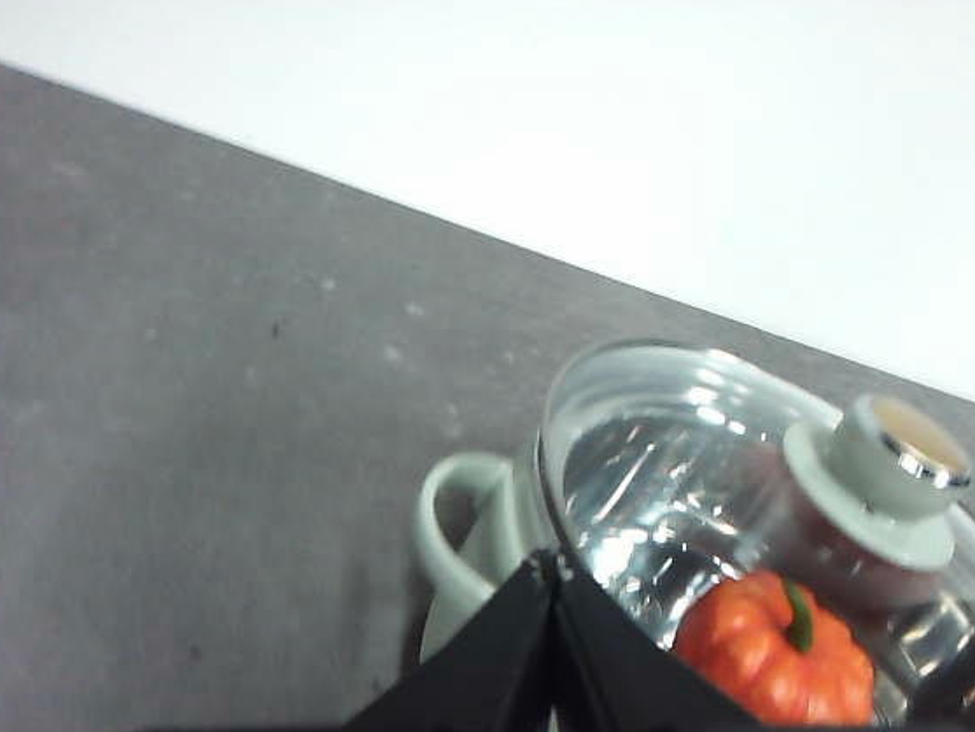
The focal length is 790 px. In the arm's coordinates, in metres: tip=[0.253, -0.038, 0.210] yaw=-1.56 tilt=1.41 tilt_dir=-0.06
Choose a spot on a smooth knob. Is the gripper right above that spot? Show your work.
Smooth knob: at (888, 468)
Going straight down, the gripper lands: below the image
Offset right in the image ≈ 0.126 m
Offset up in the image ≈ 0.116 m
Image right, in the arm's axes = (cos(yaw), sin(yaw)) = (cos(-1.56), sin(-1.56)) = (0.011, -1.000)
Image up, in the arm's axes = (-sin(yaw), cos(yaw)) = (1.000, 0.011)
Move = offset right · image right + offset up · image up = 0.126 · (0.011, -1.000) + 0.116 · (1.000, 0.011) = (0.117, -0.125) m
Goal = tip + move = (0.253, -0.038) + (0.117, -0.125) = (0.370, -0.163) m
Distance to move = √(0.117² + (-0.125)²) = 0.171 m
Lined up (within 0.02 m)? 0.171 ≥ 0.02, so no
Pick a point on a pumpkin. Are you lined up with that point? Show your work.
Pumpkin: at (778, 650)
Going straight down, the gripper lands: below the image
Offset right in the image ≈ 0.131 m
Offset up in the image ≈ 0.109 m
Image right, in the arm's axes = (cos(yaw), sin(yaw)) = (cos(-1.56), sin(-1.56)) = (0.011, -1.000)
Image up, in the arm's axes = (-sin(yaw), cos(yaw)) = (1.000, 0.011)
Move = offset right · image right + offset up · image up = 0.131 · (0.011, -1.000) + 0.109 · (1.000, 0.011) = (0.110, -0.130) m
Goal = tip + move = (0.253, -0.038) + (0.110, -0.130) = (0.363, -0.168) m
Distance to move = √(0.110² + (-0.130)²) = 0.170 m
Lined up (within 0.02 m)? 0.170 ≥ 0.02, so no
